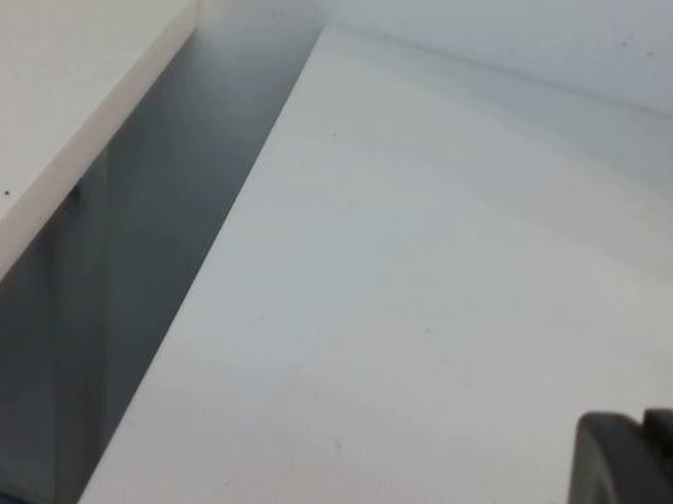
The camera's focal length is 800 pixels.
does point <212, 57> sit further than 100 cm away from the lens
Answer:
no
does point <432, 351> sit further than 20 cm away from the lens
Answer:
yes
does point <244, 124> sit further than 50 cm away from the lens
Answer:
yes
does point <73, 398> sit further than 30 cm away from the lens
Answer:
yes
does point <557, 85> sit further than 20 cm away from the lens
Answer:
yes
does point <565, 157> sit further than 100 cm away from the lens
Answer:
no
